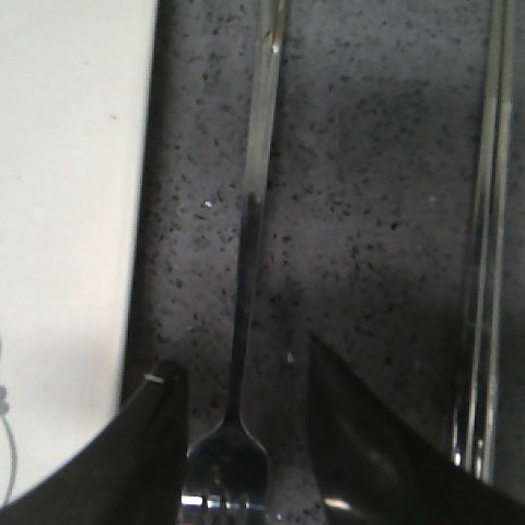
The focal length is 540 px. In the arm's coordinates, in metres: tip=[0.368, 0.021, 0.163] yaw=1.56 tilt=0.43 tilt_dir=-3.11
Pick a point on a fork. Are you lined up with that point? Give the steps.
Fork: at (248, 273)
Spot straight below the gripper: (256, 365)
Error right in the image ≈ -0.002 m
Error up in the image ≈ 0.029 m
Image right, in the arm's axes = (cos(yaw), sin(yaw)) = (cos(1.56), sin(1.56)) = (0.011, 1.000)
Image up, in the arm's axes = (-sin(yaw), cos(yaw)) = (-1.000, 0.011)
Move = error right × image right + error up × image up = -0.002 × (0.011, 1.000) + 0.029 × (-1.000, 0.011) = (-0.029, -0.002) m
Goal = tip + move = (0.368, 0.021) + (-0.029, -0.002) = (0.339, 0.019) m
Length of the move = √((-0.029)² + (-0.002)²) = 0.029 m
Lined up (within 0.02 m)? 0.029 ≥ 0.02, so no
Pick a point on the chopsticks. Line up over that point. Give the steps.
Chopsticks: at (488, 240)
Spot straight below the gripper: (256, 365)
Error right in the image ≈ 0.073 m
Error up in the image ≈ 0.038 m
Image right, in the arm's axes = (cos(yaw), sin(yaw)) = (cos(1.56), sin(1.56)) = (0.011, 1.000)
Image up, in the arm's axes = (-sin(yaw), cos(yaw)) = (-1.000, 0.011)
Move = error right × image right + error up × image up = 0.073 × (0.011, 1.000) + 0.038 × (-1.000, 0.011) = (-0.037, 0.073) m
Goal = tip + move = (0.368, 0.021) + (-0.037, 0.073) = (0.331, 0.094) m
Length of the move = √((-0.037)² + 0.073²) = 0.082 m
Lined up before moving (within 0.02 m)? 0.082 ≥ 0.02, so no
